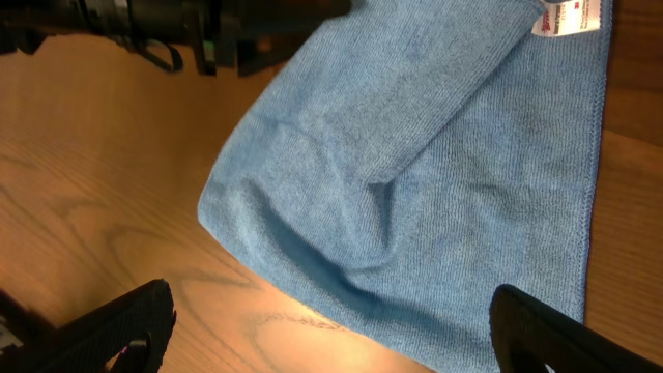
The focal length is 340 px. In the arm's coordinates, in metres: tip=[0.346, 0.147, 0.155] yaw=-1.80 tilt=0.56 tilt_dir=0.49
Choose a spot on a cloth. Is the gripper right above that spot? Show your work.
Cloth: pixel (397, 198)
Spot straight below the gripper: (414, 228)
Error right in the image ≈ -0.013 m
Error up in the image ≈ 0.023 m
Image right, in the arm's axes = (cos(yaw), sin(yaw)) = (cos(-1.80), sin(-1.80)) = (-0.227, -0.974)
Image up, in the arm's axes = (-sin(yaw), cos(yaw)) = (0.974, -0.227)
Move = error right × image right + error up × image up = -0.013 × (-0.227, -0.974) + 0.023 × (0.974, -0.227) = (0.025, 0.007) m
New position = tip + move = (0.346, 0.147) + (0.025, 0.007) = (0.371, 0.154) m
Length of the move = √(0.025² + 0.007²) = 0.026 m
Lined up (within 0.02 m)? 0.026 ≥ 0.02, so no
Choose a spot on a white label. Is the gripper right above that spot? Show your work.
White label: pixel (572, 17)
Spot straight below the gripper: (414, 228)
Error right in the image ≈ 0.094 m
Error up in the image ≈ 0.136 m
Image right, in the arm's axes = (cos(yaw), sin(yaw)) = (cos(-1.80), sin(-1.80)) = (-0.227, -0.974)
Image up, in the arm's axes = (-sin(yaw), cos(yaw)) = (0.974, -0.227)
Move = error right × image right + error up × image up = 0.094 × (-0.227, -0.974) + 0.136 × (0.974, -0.227) = (0.111, -0.122) m
New position = tip + move = (0.346, 0.147) + (0.111, -0.122) = (0.457, 0.025) m
Length of the move = √(0.111² + (-0.122)²) = 0.165 m
Lined up (within 0.02 m)? 0.165 ≥ 0.02, so no
